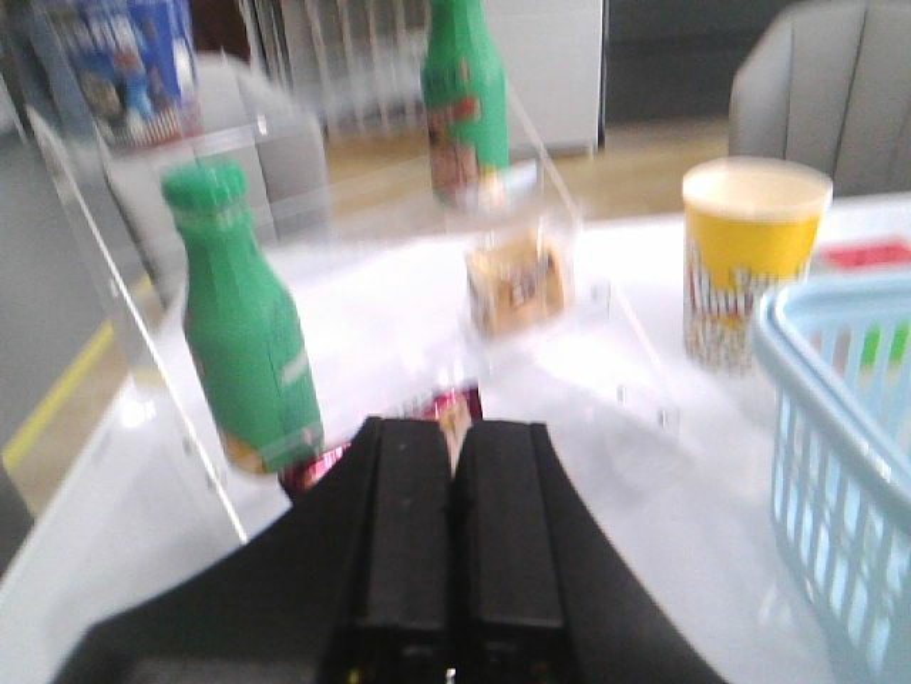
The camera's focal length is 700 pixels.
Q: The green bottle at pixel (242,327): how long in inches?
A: 7.4
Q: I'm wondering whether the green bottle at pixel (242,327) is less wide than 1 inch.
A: No.
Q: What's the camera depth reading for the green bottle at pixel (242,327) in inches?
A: 15.5
